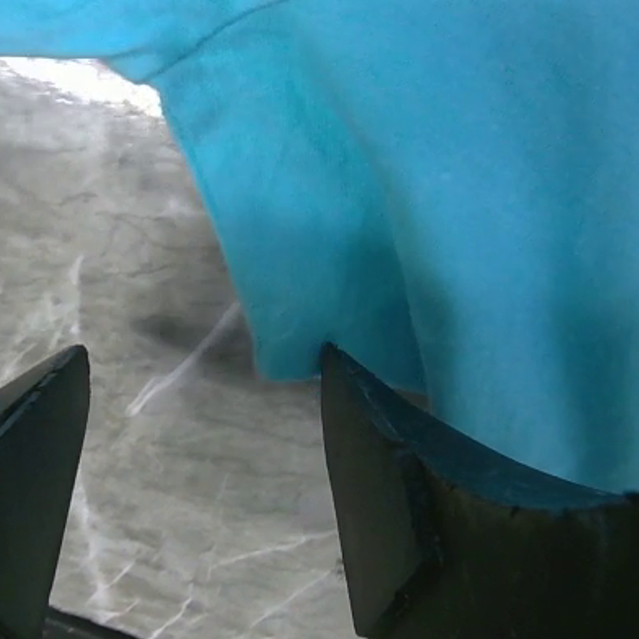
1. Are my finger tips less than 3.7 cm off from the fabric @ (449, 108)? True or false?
false
